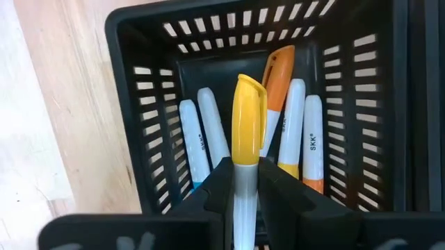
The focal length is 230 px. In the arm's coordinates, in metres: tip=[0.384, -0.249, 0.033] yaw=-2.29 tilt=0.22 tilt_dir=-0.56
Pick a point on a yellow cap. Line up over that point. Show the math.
Yellow cap: at (248, 119)
Where the gripper would land: (245, 164)
Offset right in the image ~ 0.001 m
Offset up in the image ~ 0.023 m
Image right, in the arm's axes = (cos(yaw), sin(yaw)) = (cos(-2.29), sin(-2.29)) = (-0.659, -0.752)
Image up, in the arm's axes = (-sin(yaw), cos(yaw)) = (0.752, -0.659)
Move = offset right * image right + offset up * image up = 0.001 * (-0.659, -0.752) + 0.023 * (0.752, -0.659) = (0.017, -0.016) m
Goal = tip + move = (0.384, -0.249) + (0.017, -0.016) = (0.401, -0.265) m
Distance to move = sqrt(0.017**2 + (-0.016)**2) = 0.023 m
Lined up to begin with (within 0.02 m)? 0.023 >= 0.02, so no
